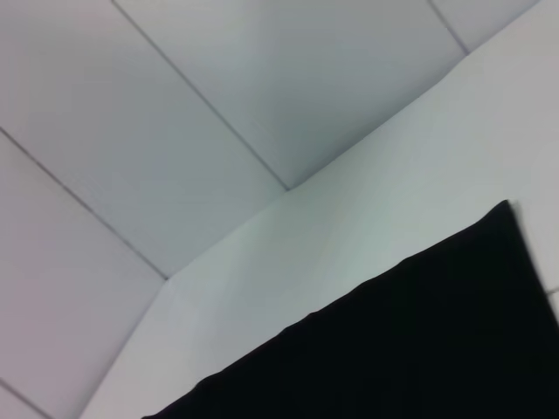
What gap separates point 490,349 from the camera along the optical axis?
35.8 cm

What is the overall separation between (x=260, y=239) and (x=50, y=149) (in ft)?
1.655

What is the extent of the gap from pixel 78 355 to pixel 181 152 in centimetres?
43.9

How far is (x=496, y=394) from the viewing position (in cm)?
32.7

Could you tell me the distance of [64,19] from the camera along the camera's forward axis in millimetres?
938

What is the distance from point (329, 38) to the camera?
33.71 inches

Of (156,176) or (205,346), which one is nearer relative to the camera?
(205,346)

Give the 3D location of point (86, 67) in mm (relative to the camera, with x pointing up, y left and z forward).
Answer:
(263, 363, 980)

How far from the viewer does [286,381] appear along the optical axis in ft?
1.700

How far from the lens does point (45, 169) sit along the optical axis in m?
1.134

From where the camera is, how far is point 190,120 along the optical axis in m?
0.996

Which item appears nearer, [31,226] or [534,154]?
[534,154]

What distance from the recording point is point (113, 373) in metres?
1.002

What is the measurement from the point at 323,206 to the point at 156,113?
1.279 feet

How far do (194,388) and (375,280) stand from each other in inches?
11.27

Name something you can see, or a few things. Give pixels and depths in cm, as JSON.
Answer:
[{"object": "black shirt", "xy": [419, 332], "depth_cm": 42.5}]

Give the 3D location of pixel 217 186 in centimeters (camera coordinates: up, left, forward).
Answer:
(4.9, 13.5, 107.0)

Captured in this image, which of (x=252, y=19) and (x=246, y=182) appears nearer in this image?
(x=252, y=19)
